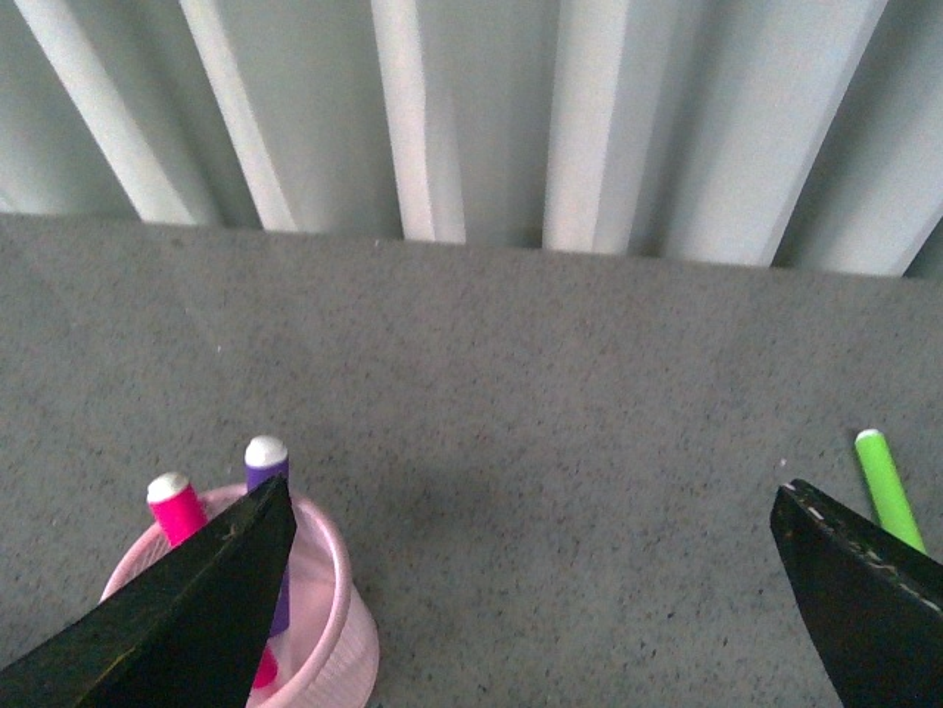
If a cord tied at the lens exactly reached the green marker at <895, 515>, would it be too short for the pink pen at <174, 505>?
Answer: No
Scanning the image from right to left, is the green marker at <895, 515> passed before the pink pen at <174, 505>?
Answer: Yes
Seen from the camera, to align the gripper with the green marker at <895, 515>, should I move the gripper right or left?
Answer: Right
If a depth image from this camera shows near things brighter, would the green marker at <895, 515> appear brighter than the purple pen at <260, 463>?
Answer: No
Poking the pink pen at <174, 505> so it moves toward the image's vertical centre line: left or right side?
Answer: Left
